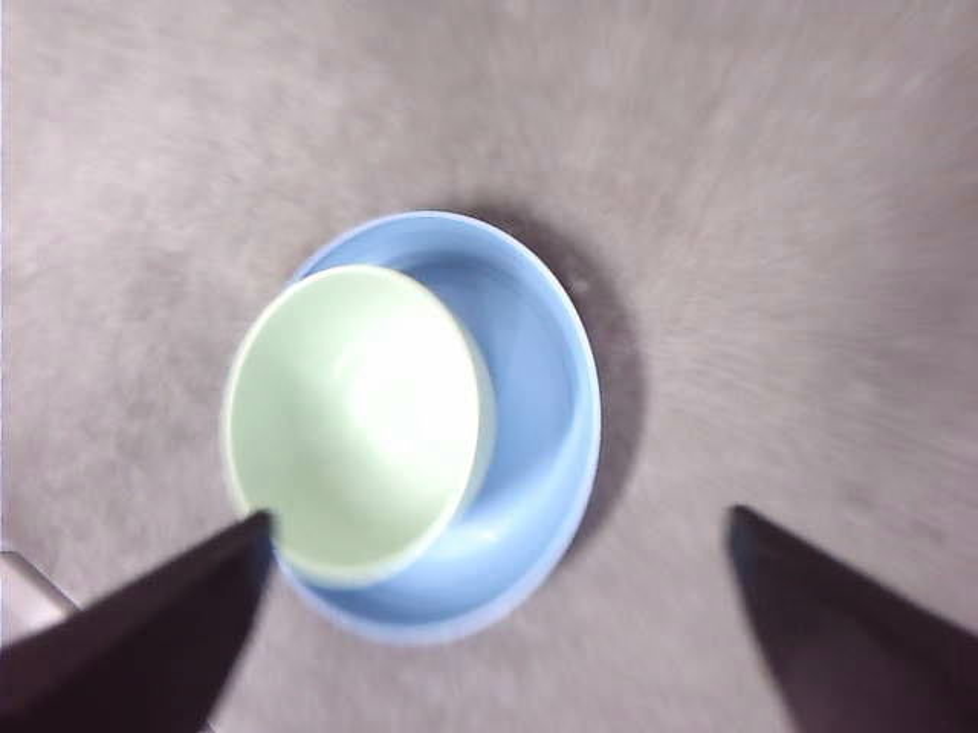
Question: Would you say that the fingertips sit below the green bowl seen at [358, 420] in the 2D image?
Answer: Yes.

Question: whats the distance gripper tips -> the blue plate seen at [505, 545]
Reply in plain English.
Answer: Looks like 7.9 inches.

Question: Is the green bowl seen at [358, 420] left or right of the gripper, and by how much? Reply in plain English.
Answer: 2.9 inches to the left, roughly.

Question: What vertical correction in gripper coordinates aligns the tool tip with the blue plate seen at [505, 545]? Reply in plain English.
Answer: Move the gripper 4.7 inches down.

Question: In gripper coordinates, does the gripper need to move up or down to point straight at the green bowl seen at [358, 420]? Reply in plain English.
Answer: Go down.

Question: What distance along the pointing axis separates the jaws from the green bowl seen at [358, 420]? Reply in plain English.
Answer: Around 8.6 inches to go.

